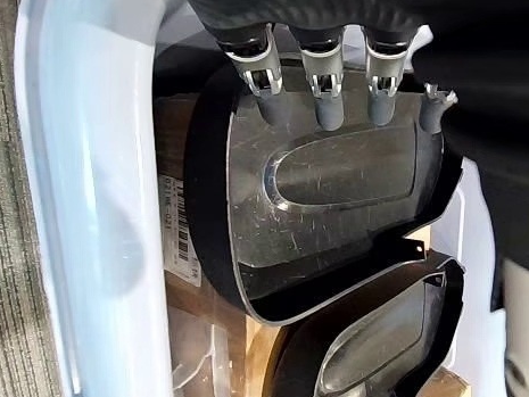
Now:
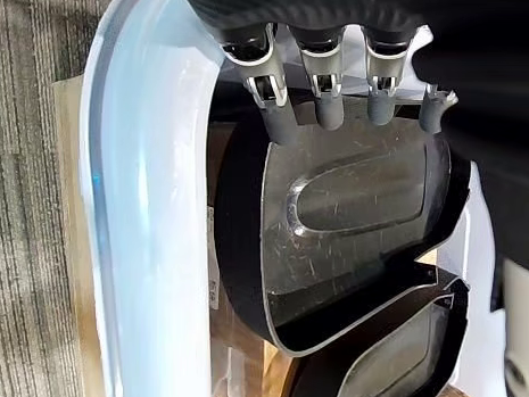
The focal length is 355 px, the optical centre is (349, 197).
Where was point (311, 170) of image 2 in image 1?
[291, 141]
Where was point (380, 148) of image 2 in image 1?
[365, 122]
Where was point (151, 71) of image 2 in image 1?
[82, 4]
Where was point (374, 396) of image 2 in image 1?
[366, 376]
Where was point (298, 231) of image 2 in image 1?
[279, 204]
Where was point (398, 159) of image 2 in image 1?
[386, 135]
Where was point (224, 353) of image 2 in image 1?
[208, 331]
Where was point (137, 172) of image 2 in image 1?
[69, 112]
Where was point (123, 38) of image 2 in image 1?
out of view
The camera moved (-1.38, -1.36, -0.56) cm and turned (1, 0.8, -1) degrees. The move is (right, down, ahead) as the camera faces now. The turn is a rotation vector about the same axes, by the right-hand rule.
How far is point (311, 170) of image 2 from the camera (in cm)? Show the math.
Match in image 1: (291, 141)
Lens distortion: small
Without the rotation = (291, 141) rotated by (-1, -0.8, 1) degrees = (287, 146)
Parallax in x = 287 - 311 = -24 px
Pixels from centre = 287 - 349 = -62 px
Depth = (focal length * move right - pixels from centre * move ahead) / parallax = (355 * (-1.38) - (-62) * (-0.56)) / (-24) = (-489.9 - 34.72) / (-24) = -524.62 / (-24) = 21.9 cm
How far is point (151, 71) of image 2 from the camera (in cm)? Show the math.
Match in image 1: (82, 4)
Lens distortion: small
Without the rotation = (82, 4) rotated by (-1, -0.8, 1) degrees = (80, 5)
Parallax in x = 80 - 151 = -71 px
Pixels from centre = 80 - 349 = -269 px
Depth = (focal length * move right - pixels from centre * move ahead) / parallax = (355 * (-1.38) - (-269) * (-0.56)) / (-71) = (-489.9 - 150.64) / (-71) = -640.54 / (-71) = 9.0 cm
